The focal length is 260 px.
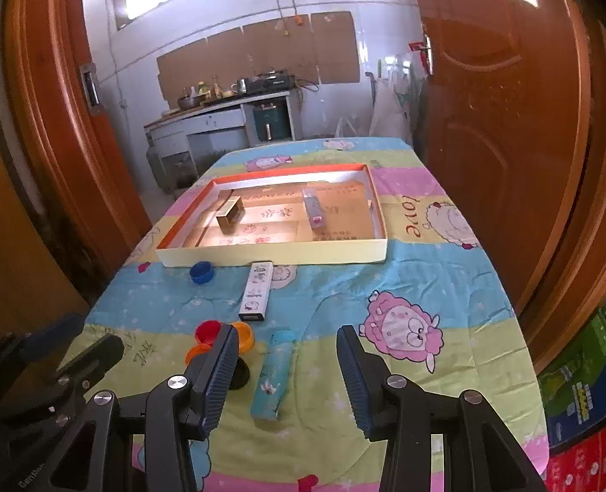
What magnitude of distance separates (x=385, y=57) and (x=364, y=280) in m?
2.207

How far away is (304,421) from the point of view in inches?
6.54

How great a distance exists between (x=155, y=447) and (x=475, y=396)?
9.7 centimetres

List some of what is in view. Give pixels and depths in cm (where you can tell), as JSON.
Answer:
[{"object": "clear pink-ended box", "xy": [313, 206]}, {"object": "black cap", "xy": [241, 371]}, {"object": "pastel cartoon cloth", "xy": [400, 269], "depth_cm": 27.8}, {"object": "teal box", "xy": [273, 375], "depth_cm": 19.1}, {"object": "white printed box", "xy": [256, 290], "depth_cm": 27.1}, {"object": "shallow cardboard tray", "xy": [273, 257], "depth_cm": 30.4}]

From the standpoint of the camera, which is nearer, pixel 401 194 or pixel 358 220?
pixel 358 220

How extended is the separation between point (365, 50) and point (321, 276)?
2181mm

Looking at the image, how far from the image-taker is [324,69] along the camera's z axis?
179.5 centimetres

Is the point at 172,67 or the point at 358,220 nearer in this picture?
the point at 358,220

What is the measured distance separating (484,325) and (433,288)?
7.1cm

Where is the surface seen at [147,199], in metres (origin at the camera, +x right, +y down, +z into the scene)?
(-1.613, -0.517, 2.385)

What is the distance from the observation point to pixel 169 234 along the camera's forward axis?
13.96 inches

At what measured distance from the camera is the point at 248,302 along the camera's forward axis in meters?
0.258

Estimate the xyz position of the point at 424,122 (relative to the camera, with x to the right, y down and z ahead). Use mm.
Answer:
(784, -804, 1429)

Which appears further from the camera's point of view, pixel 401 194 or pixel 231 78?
pixel 231 78

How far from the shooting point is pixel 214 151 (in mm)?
2117

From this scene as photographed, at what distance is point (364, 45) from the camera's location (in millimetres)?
1627

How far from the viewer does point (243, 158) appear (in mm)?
695

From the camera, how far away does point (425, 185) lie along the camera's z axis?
0.438 m
